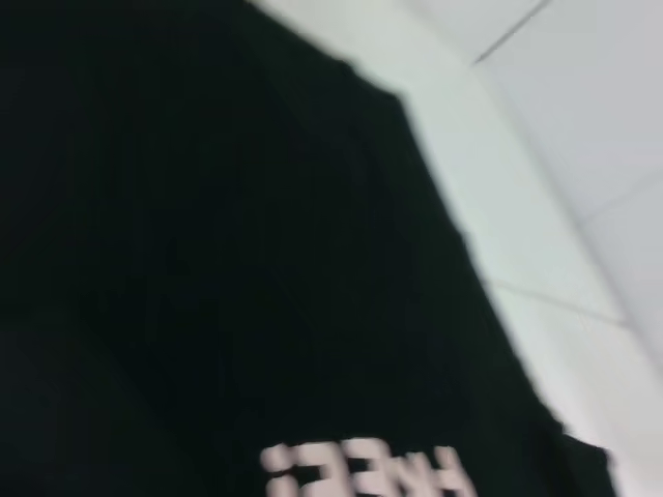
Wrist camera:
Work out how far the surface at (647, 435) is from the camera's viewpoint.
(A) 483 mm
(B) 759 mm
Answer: B
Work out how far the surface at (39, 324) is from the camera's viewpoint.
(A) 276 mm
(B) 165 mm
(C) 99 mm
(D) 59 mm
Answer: A
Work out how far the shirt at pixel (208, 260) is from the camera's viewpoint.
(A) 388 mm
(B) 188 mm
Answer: A
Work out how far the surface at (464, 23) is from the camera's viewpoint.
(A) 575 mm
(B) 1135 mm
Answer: B
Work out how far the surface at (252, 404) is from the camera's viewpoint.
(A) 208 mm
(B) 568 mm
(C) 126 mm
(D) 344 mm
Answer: D
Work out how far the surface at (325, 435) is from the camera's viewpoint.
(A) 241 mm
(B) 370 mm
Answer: B
